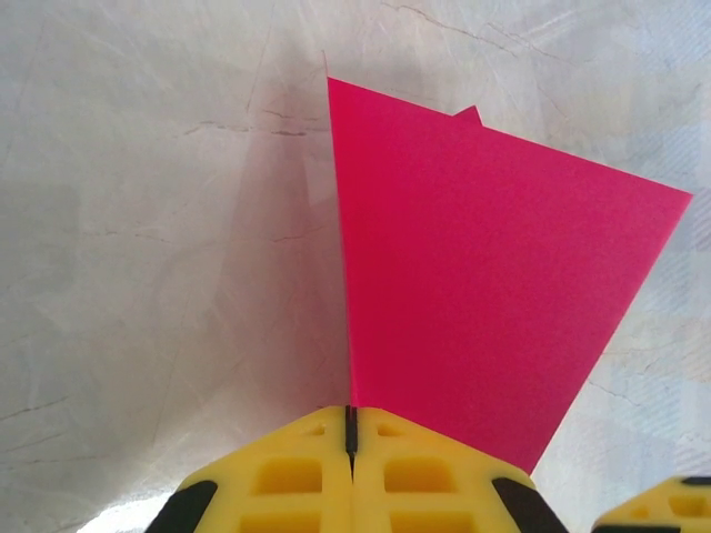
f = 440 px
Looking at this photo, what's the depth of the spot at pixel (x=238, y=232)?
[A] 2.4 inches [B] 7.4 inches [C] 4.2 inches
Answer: C
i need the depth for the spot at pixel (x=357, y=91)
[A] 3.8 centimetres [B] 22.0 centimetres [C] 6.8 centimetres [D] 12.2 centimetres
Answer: D
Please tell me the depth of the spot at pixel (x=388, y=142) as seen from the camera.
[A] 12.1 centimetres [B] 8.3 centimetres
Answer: A
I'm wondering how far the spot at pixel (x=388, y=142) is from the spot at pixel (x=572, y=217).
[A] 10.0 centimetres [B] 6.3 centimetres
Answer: B
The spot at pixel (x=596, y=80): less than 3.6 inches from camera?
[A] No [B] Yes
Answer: A
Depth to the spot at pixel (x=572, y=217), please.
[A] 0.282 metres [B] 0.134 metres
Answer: B
